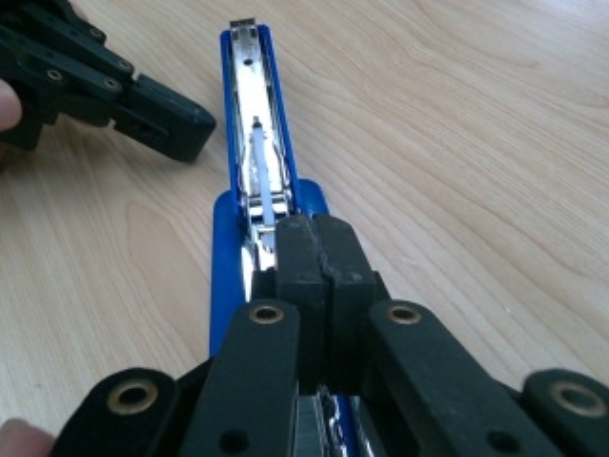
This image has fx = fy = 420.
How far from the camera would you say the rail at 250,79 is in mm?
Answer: about 182 mm
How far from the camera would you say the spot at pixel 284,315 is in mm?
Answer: about 71 mm
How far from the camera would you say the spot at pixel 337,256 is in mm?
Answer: about 86 mm
